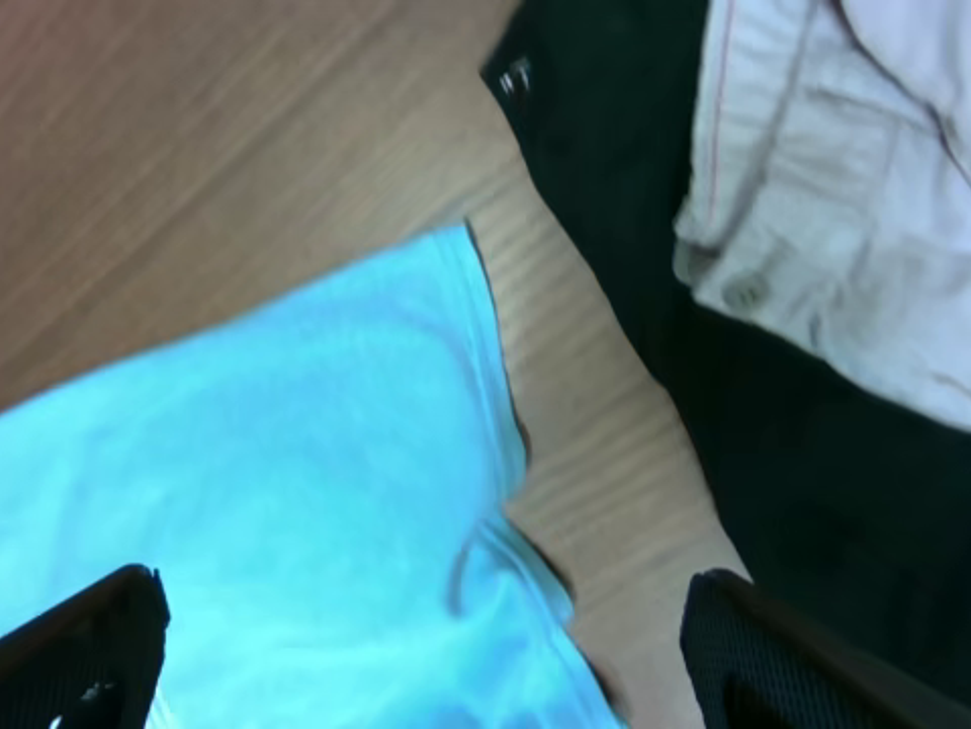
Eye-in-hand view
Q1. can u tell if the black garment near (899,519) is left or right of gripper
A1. That's right.

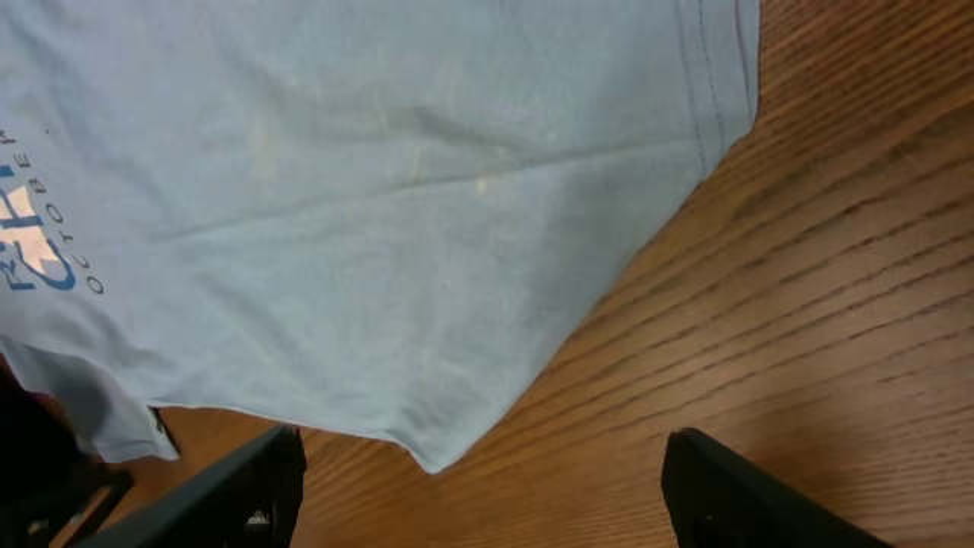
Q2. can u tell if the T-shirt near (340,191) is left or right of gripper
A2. That's left.

